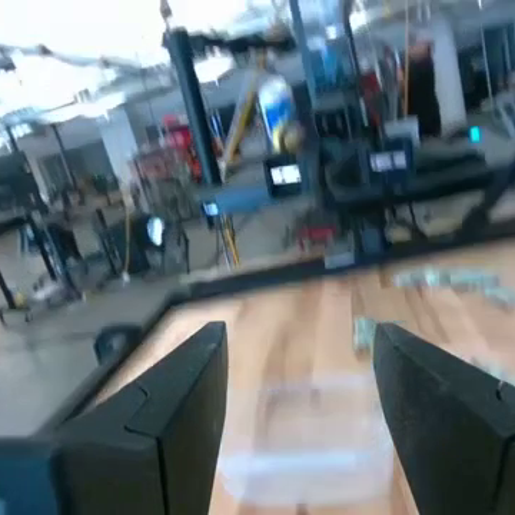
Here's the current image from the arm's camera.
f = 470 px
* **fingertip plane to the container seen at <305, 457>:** 15 cm
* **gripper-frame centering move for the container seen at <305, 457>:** Right: 2 cm, down: 17 cm
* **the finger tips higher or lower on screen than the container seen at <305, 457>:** Higher
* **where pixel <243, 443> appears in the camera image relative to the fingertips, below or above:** Below
